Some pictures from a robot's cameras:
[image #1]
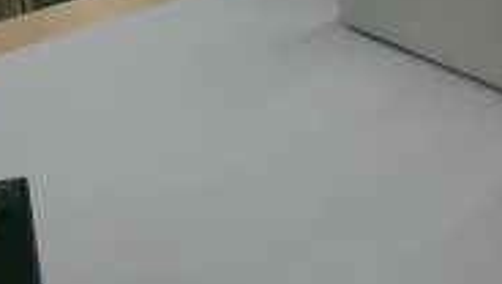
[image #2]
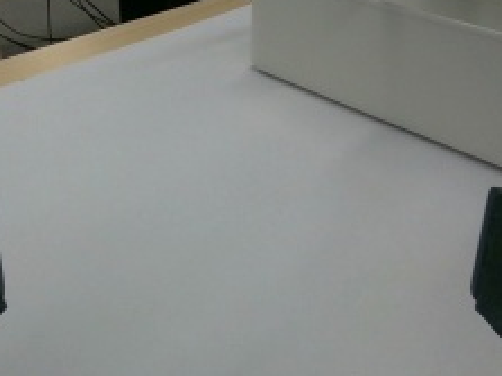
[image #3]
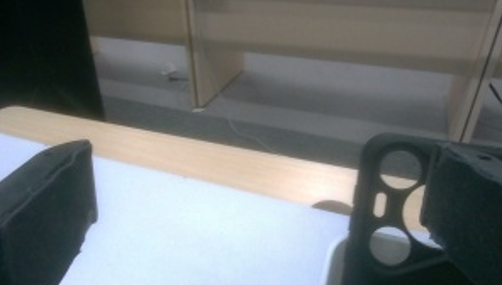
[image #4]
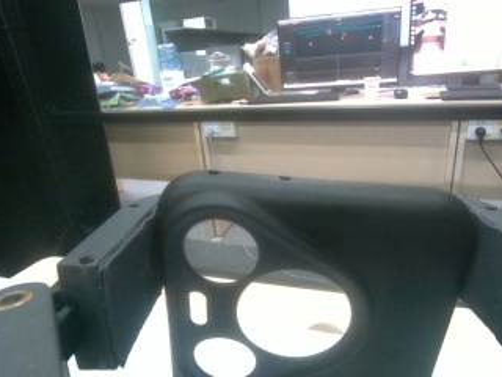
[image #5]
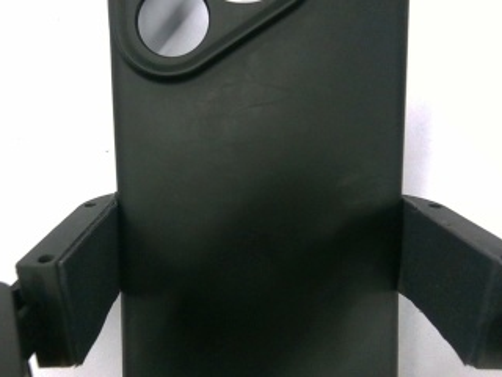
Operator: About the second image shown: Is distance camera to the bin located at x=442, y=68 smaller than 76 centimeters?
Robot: Yes
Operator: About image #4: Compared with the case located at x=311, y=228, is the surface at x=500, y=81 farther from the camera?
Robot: Yes
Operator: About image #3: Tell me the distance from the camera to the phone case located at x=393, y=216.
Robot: 17.8 centimeters
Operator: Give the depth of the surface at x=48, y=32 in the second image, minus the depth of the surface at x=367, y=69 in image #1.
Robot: 151.0 centimeters
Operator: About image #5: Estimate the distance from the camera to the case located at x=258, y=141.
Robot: 7.8 centimeters
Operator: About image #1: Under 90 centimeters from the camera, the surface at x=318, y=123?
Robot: Yes
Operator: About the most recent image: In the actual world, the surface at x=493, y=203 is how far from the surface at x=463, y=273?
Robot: 5.3 centimeters
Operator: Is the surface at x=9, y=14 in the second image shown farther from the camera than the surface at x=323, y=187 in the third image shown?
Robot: Yes
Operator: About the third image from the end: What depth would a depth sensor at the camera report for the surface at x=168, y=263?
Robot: 29.3 centimeters
